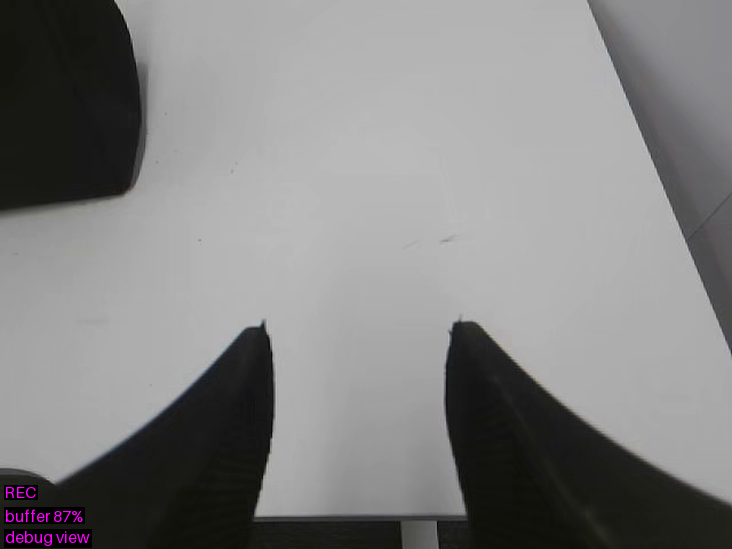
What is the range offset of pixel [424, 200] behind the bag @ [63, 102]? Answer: 7.3 cm
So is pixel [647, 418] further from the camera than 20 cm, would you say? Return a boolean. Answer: True
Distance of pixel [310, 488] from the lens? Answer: 30.3 cm
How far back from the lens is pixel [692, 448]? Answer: 32.2 cm
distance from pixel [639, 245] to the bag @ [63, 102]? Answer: 38.7 cm
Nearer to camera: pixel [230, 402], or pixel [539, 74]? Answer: Pixel [230, 402]
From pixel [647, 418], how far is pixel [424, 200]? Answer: 19.9 cm
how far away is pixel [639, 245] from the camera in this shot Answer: 39.7 cm
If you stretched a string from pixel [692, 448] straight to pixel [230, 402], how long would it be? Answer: 32.5 cm
